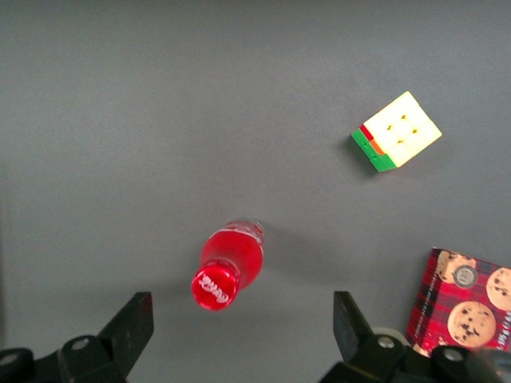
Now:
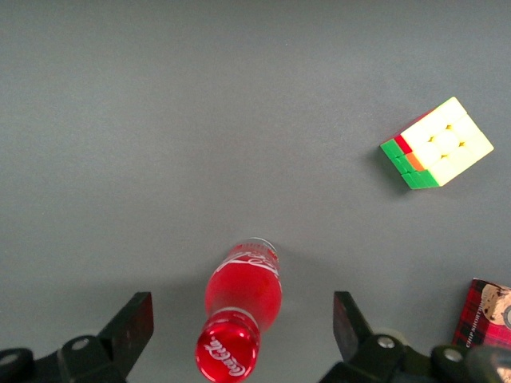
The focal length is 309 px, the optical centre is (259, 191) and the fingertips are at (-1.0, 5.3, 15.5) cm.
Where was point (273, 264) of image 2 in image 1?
[257, 234]
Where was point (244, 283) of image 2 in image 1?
[231, 244]
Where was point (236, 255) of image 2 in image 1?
[226, 226]
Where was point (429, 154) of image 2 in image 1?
[387, 140]
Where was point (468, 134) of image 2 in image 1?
[420, 122]
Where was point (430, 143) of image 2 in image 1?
[389, 131]
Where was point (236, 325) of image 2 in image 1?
[222, 266]
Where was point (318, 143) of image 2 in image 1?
[297, 133]
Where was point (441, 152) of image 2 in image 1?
[398, 138]
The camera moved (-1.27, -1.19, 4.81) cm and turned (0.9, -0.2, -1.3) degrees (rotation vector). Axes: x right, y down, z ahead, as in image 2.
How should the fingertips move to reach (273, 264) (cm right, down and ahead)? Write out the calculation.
Match in image 1: (257, 234)
Lens distortion: small
With the camera's turn undone = (257, 234) rotated by (-0.9, 0.2, 1.3) degrees = (257, 239)
Shift in y = 239 - 264 = -25 px
Pixels from centre = 239 - 191 = 48 px
Depth = (focal length * move down - pixels from centre * move ahead) / shift = (309 * (-1.19) - 48 * 4.81) / (-25) = (-367.71 - 230.88) / (-25) = -598.59 / (-25) = 23.9 cm
Right of the camera = (x - centre x) * depth / focal length = (273 - 259) * 23.9 / 309 = 1.1 cm
Down from the camera = (y - centre y) * depth / focal length = (264 - 191) * 23.9 / 309 = 5.6 cm
Offset = (right, down, depth) - fingertips = (1.1, 5.6, 23.9) - (-1.0, 5.3, 15.5) = (2.1, 0.3, 8.4) cm
Between the fingers? no
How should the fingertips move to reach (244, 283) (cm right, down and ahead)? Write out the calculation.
Match in image 1: (231, 244)
Lens distortion: small
With the camera's turn undone = (231, 244) rotated by (-0.9, 0.2, 1.3) degrees = (231, 248)
Shift in y = 248 - 283 = -35 px
Pixels from centre = 248 - 191 = 57 px
Depth = (focal length * move down - pixels from centre * move ahead) / shift = (309 * (-1.19) - 57 * 4.81) / (-35) = (-367.71 - 274.17) / (-35) = -641.88 / (-35) = 18.3 cm
Right of the camera = (x - centre x) * depth / focal length = (244 - 259) * 18.3 / 309 = -0.9 cm
Down from the camera = (y - centre y) * depth / focal length = (283 - 191) * 18.3 / 309 = 5.4 cm
Offset = (right, down, depth) - fingertips = (-0.9, 5.4, 18.3) - (-1.0, 5.3, 15.5) = (0.1, 0.1, 2.8) cm
Between the fingers? no
